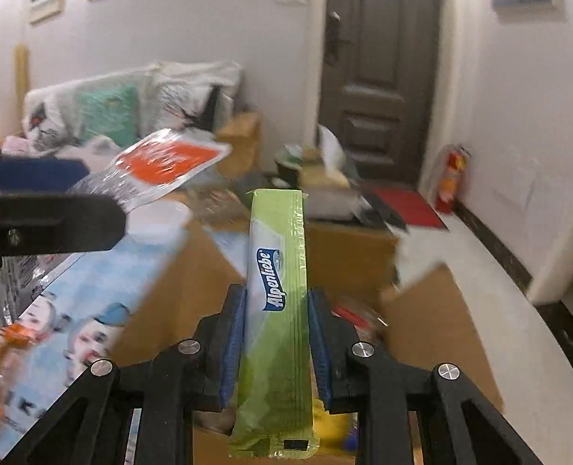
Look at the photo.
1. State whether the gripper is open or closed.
Closed around an item
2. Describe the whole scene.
A dark gripper holds up a long green packet labelled Alpenliebe in front of an open cardboard box with assorted items inside. To the left is a surface with a colourful pattern, and cushions are visible behind it. In the background are pale walls, a dark door, a red mat and a red fire extinguisher on the floor.
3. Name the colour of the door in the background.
Dark brown
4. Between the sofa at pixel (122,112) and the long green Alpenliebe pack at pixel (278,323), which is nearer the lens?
The long green Alpenliebe pack.
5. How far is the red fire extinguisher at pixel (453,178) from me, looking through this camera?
170 cm.
